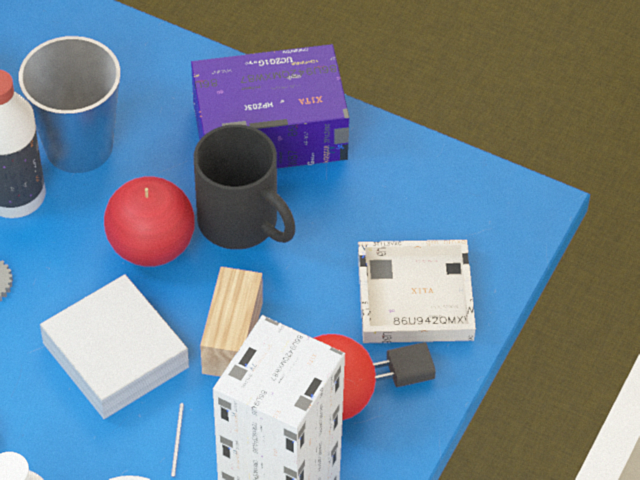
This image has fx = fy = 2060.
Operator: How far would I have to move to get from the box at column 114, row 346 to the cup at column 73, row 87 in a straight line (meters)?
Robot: 0.3 meters.
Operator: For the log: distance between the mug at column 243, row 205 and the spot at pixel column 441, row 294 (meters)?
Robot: 0.2 meters.
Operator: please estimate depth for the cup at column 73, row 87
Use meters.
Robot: 1.9 meters.
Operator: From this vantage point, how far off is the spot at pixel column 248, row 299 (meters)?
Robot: 1.8 meters.
